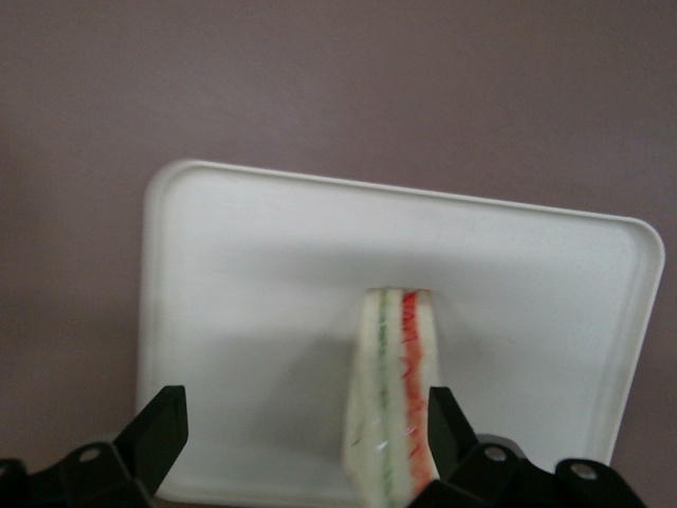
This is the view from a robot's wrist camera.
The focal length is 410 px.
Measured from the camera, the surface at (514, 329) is 320 mm away.
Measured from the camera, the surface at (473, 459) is 101 mm away.
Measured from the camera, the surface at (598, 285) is 317 mm away.
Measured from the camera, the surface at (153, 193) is 293 mm away.
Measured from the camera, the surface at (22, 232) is 295 mm away.
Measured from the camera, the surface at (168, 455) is 134 mm away.
